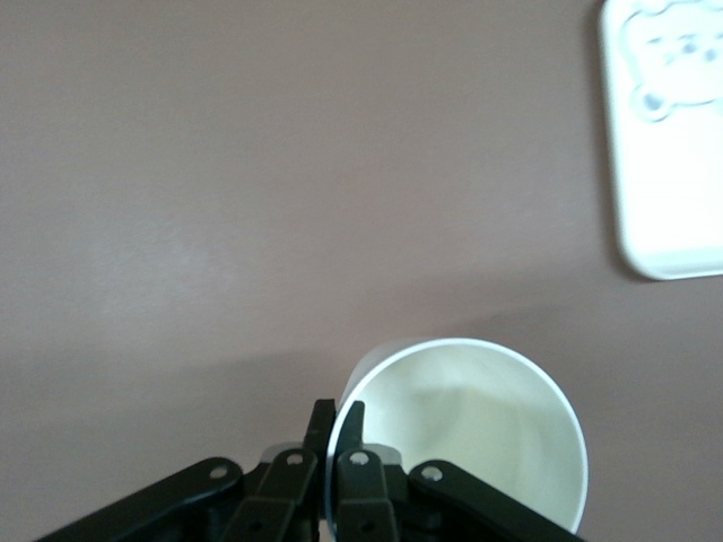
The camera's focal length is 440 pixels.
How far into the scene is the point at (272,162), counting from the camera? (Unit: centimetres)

31.4 centimetres, roughly.

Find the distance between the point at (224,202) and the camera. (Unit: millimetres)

About 313 millimetres from the camera.

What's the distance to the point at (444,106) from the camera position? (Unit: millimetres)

Approximately 318 millimetres.

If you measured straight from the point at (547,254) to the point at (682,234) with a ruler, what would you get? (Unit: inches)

It's about 4.0 inches.

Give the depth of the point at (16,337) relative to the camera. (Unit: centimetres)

30.8 centimetres, roughly.

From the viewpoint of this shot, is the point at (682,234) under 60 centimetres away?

Yes

